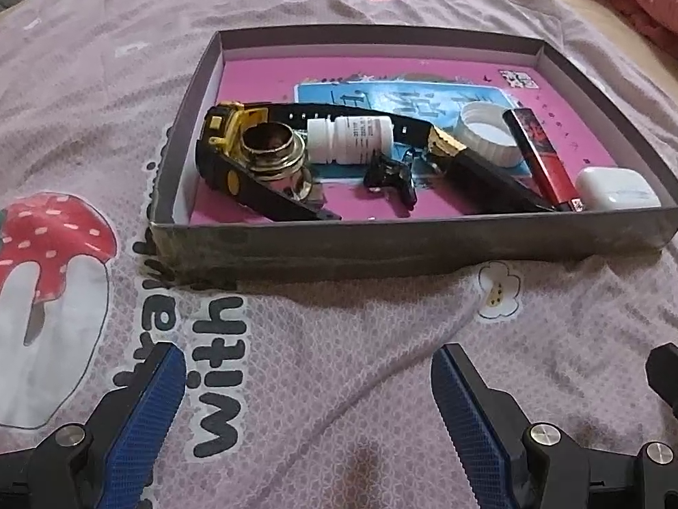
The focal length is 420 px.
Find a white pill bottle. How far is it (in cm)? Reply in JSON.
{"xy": [353, 134], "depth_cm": 22.0}
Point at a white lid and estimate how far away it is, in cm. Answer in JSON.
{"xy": [485, 128], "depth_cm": 24.7}
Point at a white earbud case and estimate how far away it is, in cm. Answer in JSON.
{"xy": [618, 185], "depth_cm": 19.9}
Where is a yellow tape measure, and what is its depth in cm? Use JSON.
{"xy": [224, 125], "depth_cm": 20.3}
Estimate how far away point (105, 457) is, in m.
0.067
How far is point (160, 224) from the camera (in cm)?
16.9
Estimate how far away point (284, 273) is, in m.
0.192
